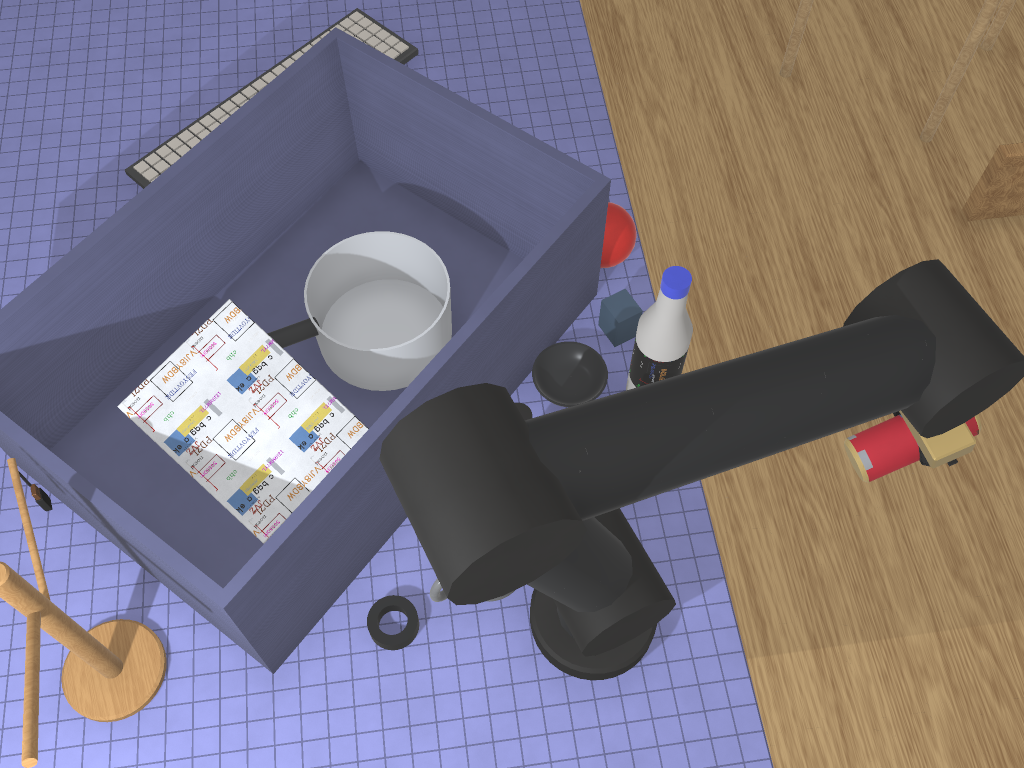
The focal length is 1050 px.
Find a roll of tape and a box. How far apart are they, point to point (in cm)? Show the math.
Roll of tape: at (385, 608), depth ≈ 111.4 cm
Box: at (244, 420), depth ≈ 107.4 cm
Gap in the image plane ≈ 24.5 cm
Depth gap = 111.4 - 107.4 = 4.0 cm
Straight-line distance = sqrt(gap in the image plane^2 + depth gap^2) = sqrt(24.5^2 + 4.0^2) = 24.8 cm
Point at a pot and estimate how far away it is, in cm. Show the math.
Location: (376, 309)
Edge pixels: (334, 372), (422, 242)
Size in the image = sqrt((422 - 334)^2 + (372 - 242)^2) = 157 px
True size ≈ 19.0 cm
Distance from the camera = focal length * true size / size in the image = 1050 * 19.0 / 157 = 127.1 cm
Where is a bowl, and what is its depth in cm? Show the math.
Location: (569, 374)
Edge pixels: (534, 383), (605, 363)
Size in the image = sqrt((605 - 534)^2 + (383 - 363)^2) = 74 px
True size ≈ 8.9 cm
Distance from the camera = focal length * true size / size in the image = 1050 * 8.9 / 74 = 126.3 cm
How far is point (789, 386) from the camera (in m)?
0.770
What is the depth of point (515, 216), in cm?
129.6
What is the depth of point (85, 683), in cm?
107.6
